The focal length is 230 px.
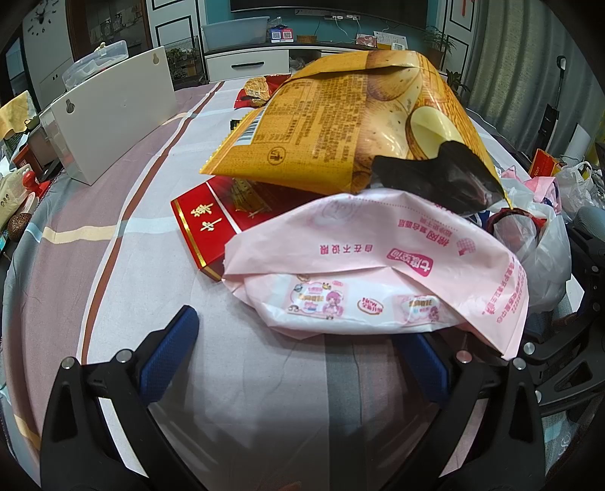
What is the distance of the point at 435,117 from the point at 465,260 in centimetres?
5.7

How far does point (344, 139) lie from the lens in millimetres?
81

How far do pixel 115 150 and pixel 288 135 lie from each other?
0.849 ft

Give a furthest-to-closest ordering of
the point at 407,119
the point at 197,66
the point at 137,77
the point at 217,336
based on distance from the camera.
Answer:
1. the point at 197,66
2. the point at 137,77
3. the point at 217,336
4. the point at 407,119

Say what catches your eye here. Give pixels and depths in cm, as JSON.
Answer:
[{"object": "desk", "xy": [114, 212], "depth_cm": 16.2}]

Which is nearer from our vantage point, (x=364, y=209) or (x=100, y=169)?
(x=364, y=209)

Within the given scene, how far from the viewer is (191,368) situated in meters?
0.10

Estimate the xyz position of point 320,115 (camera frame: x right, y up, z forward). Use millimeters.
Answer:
(11, 55, 88)

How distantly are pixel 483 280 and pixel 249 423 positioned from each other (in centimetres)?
11.9

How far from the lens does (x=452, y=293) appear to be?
75mm

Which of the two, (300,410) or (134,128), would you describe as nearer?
(300,410)

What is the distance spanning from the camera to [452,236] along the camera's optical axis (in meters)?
0.07

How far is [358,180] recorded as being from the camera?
0.270 feet

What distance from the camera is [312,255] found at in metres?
0.09

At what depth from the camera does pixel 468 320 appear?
2.67 inches

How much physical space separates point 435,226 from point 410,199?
0.01m

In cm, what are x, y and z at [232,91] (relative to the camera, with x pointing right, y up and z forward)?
(-10.5, 26.2, 32.8)

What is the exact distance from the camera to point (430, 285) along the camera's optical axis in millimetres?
80
